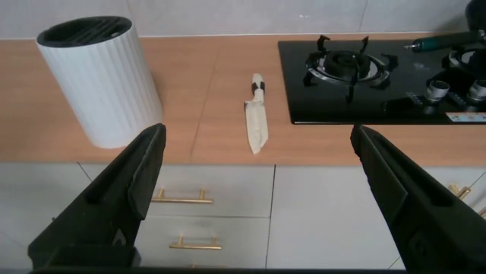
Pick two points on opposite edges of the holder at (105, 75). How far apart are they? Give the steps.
True size ≈ 14.2 cm
Edges: (66, 98), (143, 55)
Apparent size = √((143 - 66)² + (98 - 55)²) = 88 px
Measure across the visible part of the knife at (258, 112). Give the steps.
True size ≈ 4.3 cm
Edges: (245, 114), (266, 112)
Apparent size = √((266 - 245)² + (114 - 112)²) = 21 px
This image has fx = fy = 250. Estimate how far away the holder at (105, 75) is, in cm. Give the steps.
Distance = focal length × true size / apparent size = 250 × 14.2 / 88 = 40.3 cm
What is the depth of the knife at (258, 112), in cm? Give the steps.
Distance = focal length × true size / apparent size = 250 × 4.3 / 21 = 51.2 cm
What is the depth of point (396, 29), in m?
0.847
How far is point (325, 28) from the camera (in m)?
0.861
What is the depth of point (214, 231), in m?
0.724
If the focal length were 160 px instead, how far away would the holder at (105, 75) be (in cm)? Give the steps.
Distance = focal length × true size / apparent size = 160 × 14.2 / 88 = 25.8 cm
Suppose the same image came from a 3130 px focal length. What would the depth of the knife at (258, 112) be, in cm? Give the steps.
Distance = focal length × true size / apparent size = 3130 × 4.3 / 21 = 640.9 cm
